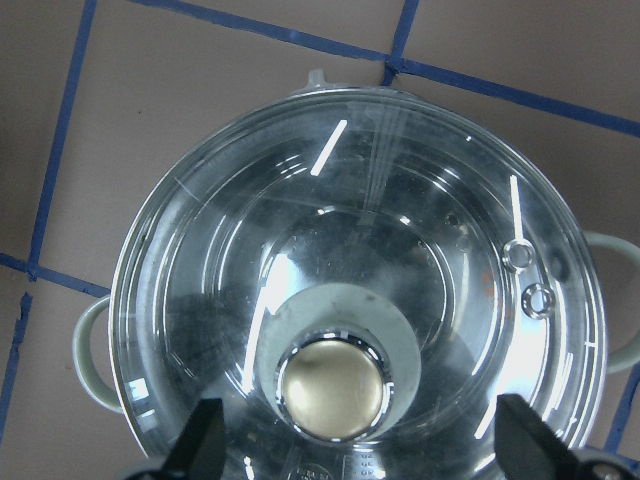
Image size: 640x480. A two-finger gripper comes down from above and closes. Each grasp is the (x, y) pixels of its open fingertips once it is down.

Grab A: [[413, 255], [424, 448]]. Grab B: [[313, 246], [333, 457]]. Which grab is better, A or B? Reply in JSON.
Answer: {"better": "B", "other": "slips"}

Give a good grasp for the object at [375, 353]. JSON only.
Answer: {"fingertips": [[320, 252], [358, 451]]}

